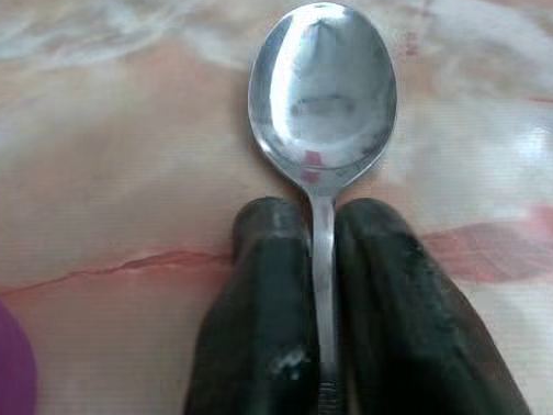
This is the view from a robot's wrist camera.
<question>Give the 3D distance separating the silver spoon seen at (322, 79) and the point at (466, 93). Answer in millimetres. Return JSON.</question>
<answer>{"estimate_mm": 42}</answer>
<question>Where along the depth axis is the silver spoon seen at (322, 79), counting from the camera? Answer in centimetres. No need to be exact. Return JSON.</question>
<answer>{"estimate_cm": 13}</answer>
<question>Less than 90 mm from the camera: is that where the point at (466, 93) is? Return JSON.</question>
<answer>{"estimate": false}</answer>
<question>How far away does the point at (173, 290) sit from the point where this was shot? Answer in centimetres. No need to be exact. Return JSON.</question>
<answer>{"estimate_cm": 10}</answer>
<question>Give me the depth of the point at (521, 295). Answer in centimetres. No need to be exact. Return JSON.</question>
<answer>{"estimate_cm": 9}</answer>
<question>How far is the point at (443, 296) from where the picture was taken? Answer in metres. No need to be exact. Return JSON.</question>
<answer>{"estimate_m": 0.07}</answer>
